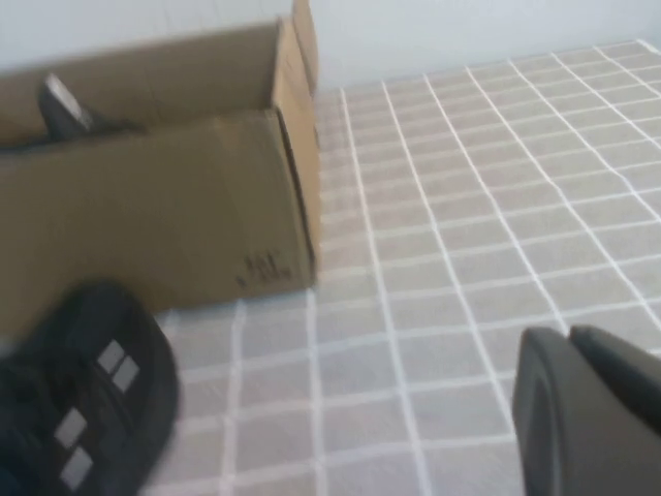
Point (133,105) — depth?
approx. 552 millimetres
In three-dimensional space, how far apart are point (425,157) and the box located at (155,206)?
approx. 268 millimetres
What's the depth of the box located at (155,206) in this frame?
approx. 384 millimetres
